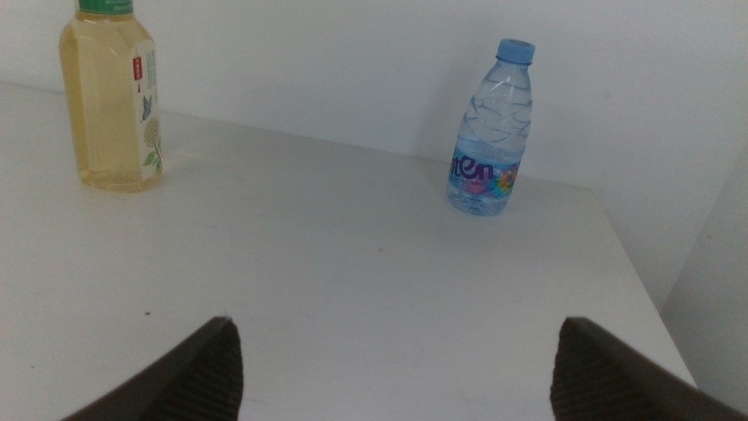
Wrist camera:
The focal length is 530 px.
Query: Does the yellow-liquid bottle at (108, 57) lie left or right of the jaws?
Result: left
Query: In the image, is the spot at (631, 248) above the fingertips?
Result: yes
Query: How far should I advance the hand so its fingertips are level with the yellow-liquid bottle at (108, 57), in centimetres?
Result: 33
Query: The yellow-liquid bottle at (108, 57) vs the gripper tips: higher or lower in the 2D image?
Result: higher
